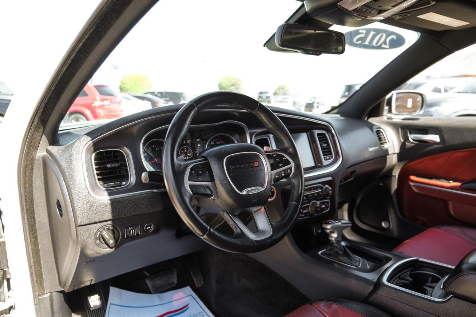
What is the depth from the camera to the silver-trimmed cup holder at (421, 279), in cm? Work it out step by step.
Edge pixels: (383, 277), (448, 295)
Physical size parallel to the image plane ≈ 30.7 cm
Size in pixels = √((448 - 383)² + (295 - 277)²) = 67 px
Focal length ≈ 380 px
Depth = focal length · physical size / size in pixels = 380 · 30.7 / 67 = 174.1 cm
